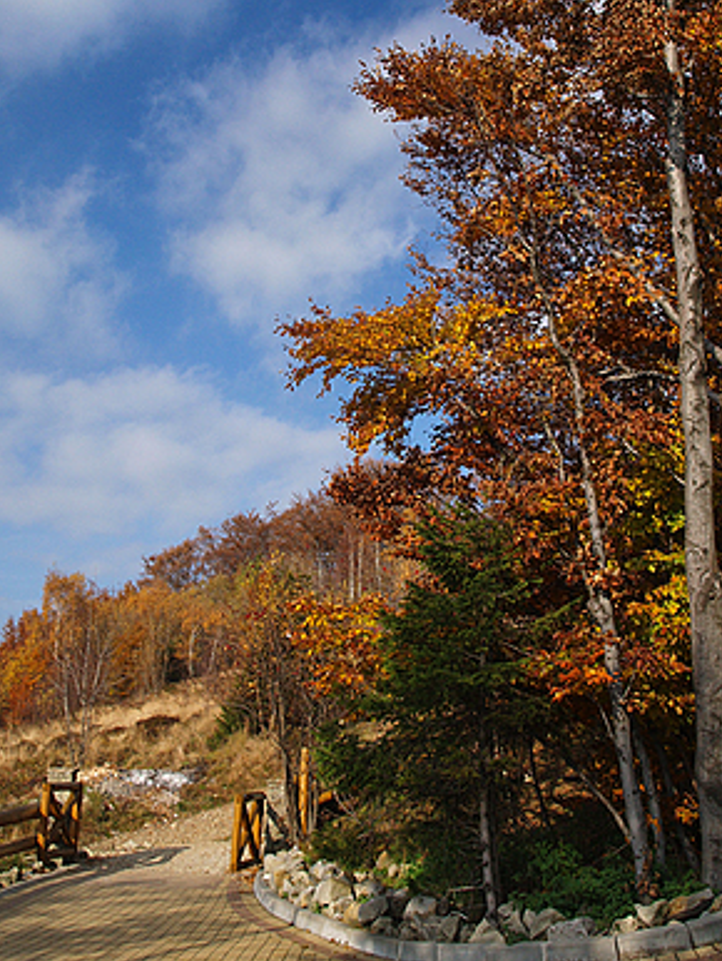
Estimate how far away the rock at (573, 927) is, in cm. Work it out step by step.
Edges: (547, 933), (595, 925)
Actual size ≈ 34.7 cm
Size in the image = sqrt((595 - 547)^2 + (933 - 925)^2) = 49 px
Focal length ≈ 780 px
Depth = focal length * actual size / size in the image = 780 * 34.7 / 49 = 552.4 cm
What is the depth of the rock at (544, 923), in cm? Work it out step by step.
Edges: (522, 919), (564, 919)
Actual size ≈ 32.1 cm
Size in the image = 564 - 522 = 42 px
Depth = focal length * actual size / size in the image = 780 * 32.1 / 42 = 596.1 cm
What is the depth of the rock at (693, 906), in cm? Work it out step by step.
Edges: (667, 912), (714, 899)
Actual size ≈ 37.0 cm
Size in the image = sqrt((714 - 667)^2 + (912 - 899)^2) = 49 px
Depth = focal length * actual size / size in the image = 780 * 37.0 / 49 = 589.0 cm
